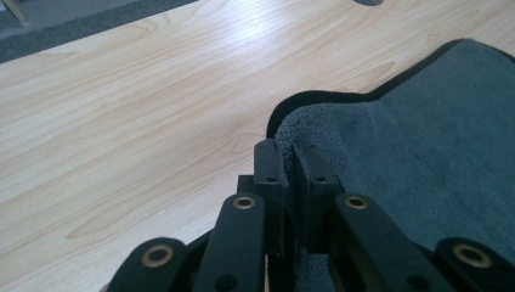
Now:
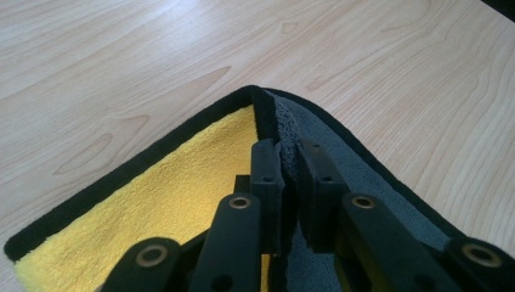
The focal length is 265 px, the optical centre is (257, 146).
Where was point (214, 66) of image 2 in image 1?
[383, 61]
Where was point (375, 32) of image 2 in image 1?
[504, 43]
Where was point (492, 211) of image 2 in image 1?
out of view
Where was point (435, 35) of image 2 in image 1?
out of view
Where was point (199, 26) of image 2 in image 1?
[367, 33]
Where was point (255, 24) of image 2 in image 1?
[406, 34]
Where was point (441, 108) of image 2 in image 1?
out of view
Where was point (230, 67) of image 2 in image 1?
[394, 63]
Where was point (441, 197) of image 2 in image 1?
out of view
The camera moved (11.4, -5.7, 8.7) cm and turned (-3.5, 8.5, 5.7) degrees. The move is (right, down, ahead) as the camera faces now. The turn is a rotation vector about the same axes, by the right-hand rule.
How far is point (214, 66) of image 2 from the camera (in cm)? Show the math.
Match in image 1: (383, 61)
Lens distortion: small
Corrected for the turn = (383, 61) rotated by (3.5, -8.5, -5.7) degrees = (331, 38)
Shift in x = 331 − 214 = 117 px
Pixels from centre = 331 − 257 = 74 px
Depth = (focal length × move right − pixels from centre × move ahead) / shift = (265 × 11.4 − 74 × 8.7) / 117 = (3021 − 643.8) / 117 = 2377.2 / 117 = 20.3 cm
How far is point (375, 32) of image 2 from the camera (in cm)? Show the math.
Match in image 1: (504, 43)
Lens distortion: small
Corrected for the turn = (504, 43) rotated by (3.5, -8.5, -5.7) degrees = (434, 16)
Shift in x = 434 − 375 = 59 px
Pixels from centre = 434 − 257 = 177 px
Depth = (focal length × move right − pixels from centre × move ahead) / shift = (265 × 11.4 − 177 × 8.7) / 59 = (3021 − 1539.9) / 59 = 1481.1 / 59 = 25.1 cm
